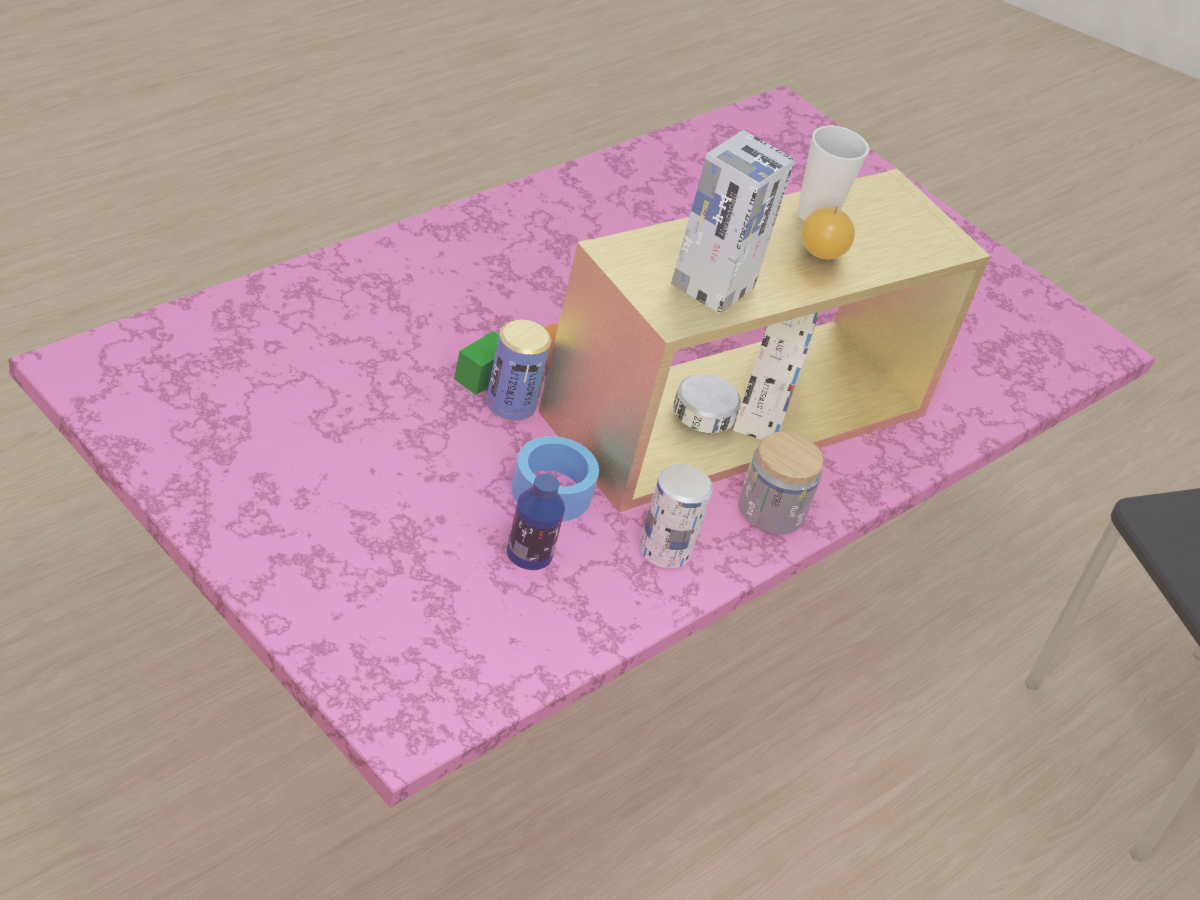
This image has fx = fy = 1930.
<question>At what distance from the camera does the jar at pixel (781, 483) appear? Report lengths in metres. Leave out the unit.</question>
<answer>2.37</answer>
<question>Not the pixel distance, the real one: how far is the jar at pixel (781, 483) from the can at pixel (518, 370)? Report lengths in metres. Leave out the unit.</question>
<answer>0.36</answer>
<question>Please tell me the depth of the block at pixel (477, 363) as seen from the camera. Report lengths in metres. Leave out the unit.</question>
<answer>2.48</answer>
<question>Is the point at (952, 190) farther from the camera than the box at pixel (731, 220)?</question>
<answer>yes</answer>
